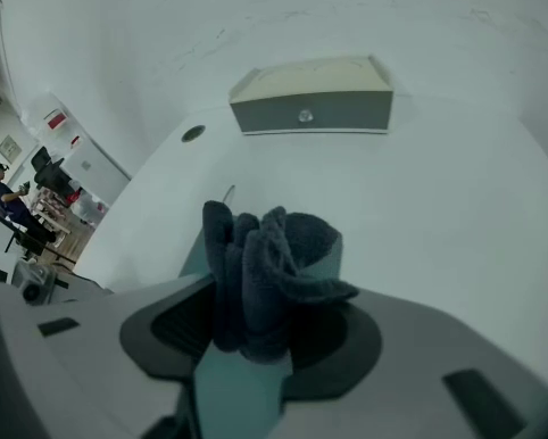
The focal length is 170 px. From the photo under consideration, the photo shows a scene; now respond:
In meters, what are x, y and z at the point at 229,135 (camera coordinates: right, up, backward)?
(-0.084, 0.159, -0.292)

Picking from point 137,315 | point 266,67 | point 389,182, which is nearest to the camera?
point 137,315

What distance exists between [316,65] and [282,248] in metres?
0.305

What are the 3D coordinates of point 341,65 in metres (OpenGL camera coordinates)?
(0.117, 0.235, -0.200)

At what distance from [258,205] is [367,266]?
12.8 cm

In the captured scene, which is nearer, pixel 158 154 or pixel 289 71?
pixel 289 71

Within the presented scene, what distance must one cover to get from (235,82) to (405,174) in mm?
368

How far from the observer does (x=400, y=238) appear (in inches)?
5.60

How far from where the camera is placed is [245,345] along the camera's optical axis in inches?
3.81

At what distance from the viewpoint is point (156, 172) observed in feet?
0.978

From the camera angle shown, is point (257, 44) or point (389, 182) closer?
point (389, 182)

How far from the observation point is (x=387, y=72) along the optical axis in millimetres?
150

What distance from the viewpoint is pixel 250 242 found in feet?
0.296

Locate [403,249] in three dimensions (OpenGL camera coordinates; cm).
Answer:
(11.3, -2.9, -13.7)

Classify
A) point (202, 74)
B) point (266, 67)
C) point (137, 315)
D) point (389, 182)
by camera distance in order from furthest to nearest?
point (202, 74) → point (266, 67) → point (389, 182) → point (137, 315)

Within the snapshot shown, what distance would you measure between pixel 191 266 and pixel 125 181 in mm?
1395

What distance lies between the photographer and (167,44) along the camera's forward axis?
0.219 meters

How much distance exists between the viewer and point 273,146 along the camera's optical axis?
9.69 inches

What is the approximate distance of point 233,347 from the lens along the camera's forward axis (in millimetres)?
99

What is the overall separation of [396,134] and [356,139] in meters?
0.059

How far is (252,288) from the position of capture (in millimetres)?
84

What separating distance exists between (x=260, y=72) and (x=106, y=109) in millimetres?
753

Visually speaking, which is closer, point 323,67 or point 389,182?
point 389,182
